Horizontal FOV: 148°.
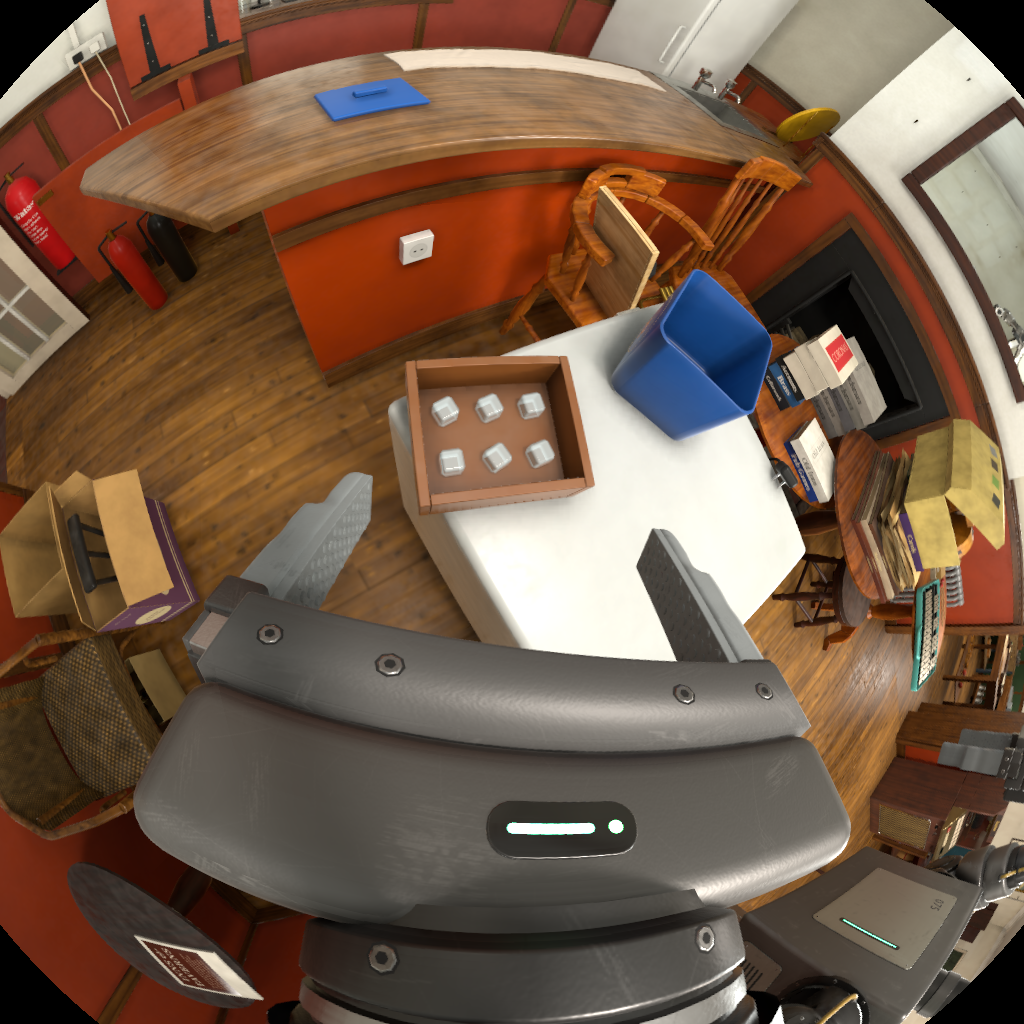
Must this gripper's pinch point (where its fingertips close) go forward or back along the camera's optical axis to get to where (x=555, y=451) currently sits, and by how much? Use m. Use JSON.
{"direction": "forward", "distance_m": 0.356}

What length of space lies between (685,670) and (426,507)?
36.6 cm

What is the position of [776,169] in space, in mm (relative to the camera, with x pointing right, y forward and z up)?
(856, 728, 1108)

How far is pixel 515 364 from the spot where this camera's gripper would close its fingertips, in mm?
349

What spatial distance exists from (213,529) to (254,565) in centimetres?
142.3

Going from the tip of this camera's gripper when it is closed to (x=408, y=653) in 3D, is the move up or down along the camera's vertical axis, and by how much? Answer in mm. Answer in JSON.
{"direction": "down", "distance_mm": 18}

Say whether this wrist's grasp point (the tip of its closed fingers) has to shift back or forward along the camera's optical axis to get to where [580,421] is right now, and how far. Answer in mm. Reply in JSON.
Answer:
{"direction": "forward", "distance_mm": 306}

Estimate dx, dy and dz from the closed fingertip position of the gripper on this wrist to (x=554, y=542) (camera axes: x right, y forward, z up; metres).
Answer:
(0.054, 0.350, -0.034)

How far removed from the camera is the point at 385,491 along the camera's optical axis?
128.5 centimetres

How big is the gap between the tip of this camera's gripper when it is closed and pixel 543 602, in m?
0.355

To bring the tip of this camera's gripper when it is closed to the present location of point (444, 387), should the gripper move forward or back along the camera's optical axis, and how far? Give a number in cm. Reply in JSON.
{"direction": "forward", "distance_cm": 33.0}

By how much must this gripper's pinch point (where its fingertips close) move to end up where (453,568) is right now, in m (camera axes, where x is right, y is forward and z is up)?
(-0.113, 0.599, -0.104)

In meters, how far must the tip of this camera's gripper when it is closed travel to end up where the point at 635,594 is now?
0.419

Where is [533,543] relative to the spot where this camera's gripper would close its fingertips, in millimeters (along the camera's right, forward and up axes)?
(27, 343, -35)

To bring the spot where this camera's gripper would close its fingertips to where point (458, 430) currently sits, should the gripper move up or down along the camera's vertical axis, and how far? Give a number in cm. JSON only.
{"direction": "up", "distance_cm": 10.6}

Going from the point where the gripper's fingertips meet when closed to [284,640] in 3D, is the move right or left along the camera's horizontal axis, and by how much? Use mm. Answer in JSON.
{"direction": "left", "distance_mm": 36}

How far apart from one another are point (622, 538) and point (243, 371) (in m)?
1.475

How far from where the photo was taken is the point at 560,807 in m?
0.039

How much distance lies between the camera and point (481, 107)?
0.485m

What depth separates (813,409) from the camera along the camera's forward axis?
1.037 m
